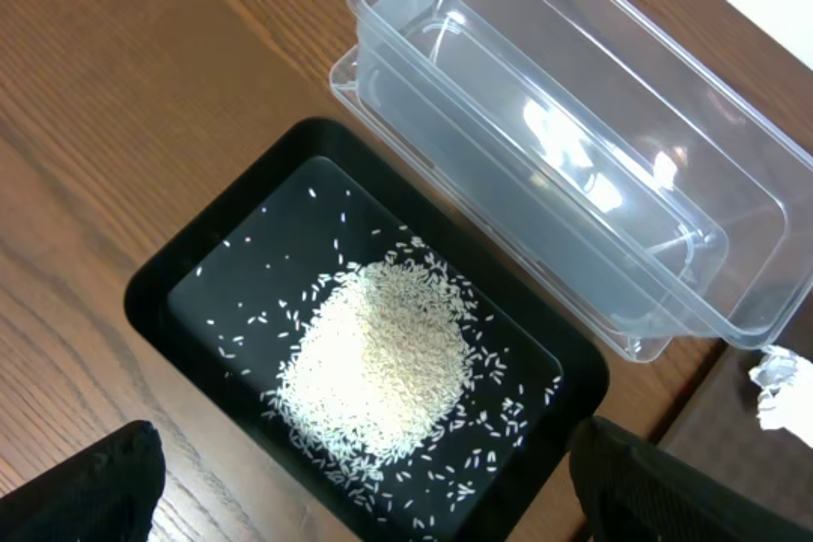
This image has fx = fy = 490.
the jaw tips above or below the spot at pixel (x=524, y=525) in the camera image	Above.
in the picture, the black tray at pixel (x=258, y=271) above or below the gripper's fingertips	Above.
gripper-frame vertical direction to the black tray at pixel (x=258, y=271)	Down.
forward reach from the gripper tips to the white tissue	0.196 metres.
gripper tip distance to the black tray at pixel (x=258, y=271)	0.258 metres.
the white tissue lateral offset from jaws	0.307 metres to the right.
